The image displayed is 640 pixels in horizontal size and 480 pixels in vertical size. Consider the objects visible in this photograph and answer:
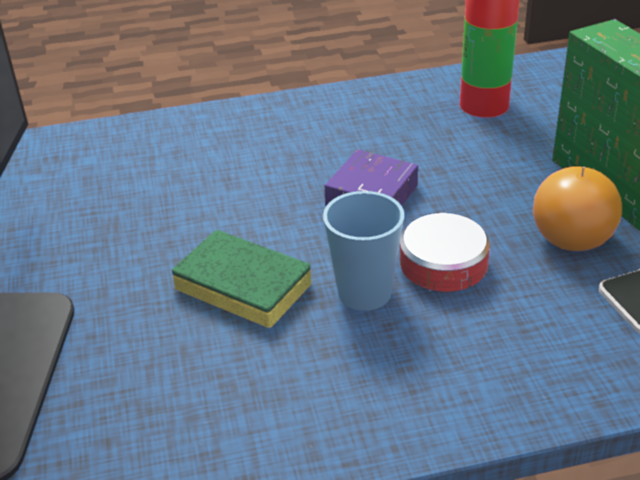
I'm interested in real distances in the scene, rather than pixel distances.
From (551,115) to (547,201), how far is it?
26.6cm

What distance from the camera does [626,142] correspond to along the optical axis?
922mm

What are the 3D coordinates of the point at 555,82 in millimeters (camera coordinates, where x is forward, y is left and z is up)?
(1186, -297, 199)

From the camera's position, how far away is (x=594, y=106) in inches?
37.43

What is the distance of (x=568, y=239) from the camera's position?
890 mm

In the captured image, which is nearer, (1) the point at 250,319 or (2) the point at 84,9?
(1) the point at 250,319

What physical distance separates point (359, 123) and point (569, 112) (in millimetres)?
255

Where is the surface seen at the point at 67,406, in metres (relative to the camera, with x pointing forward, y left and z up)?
(0.791, 0.212, -0.140)

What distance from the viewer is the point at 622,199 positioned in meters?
0.954

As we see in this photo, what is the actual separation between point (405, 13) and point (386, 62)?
1.236ft

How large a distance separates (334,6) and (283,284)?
2.741m

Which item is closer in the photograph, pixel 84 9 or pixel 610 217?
pixel 610 217

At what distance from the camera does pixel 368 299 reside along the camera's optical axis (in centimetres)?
85.9

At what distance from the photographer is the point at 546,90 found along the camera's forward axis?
3.844 ft

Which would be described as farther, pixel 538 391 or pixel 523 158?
pixel 523 158

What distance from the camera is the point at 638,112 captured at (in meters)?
0.892

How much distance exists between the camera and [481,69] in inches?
42.88
